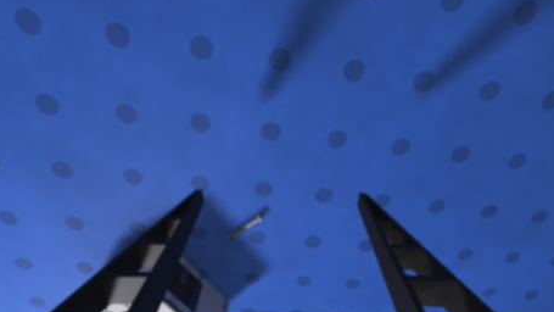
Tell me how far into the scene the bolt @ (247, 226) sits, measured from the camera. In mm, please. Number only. 213
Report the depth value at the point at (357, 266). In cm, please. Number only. 24.1
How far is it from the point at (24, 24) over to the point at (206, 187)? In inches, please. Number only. 5.4
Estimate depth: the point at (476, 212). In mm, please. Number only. 217
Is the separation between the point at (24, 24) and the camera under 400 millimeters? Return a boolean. True
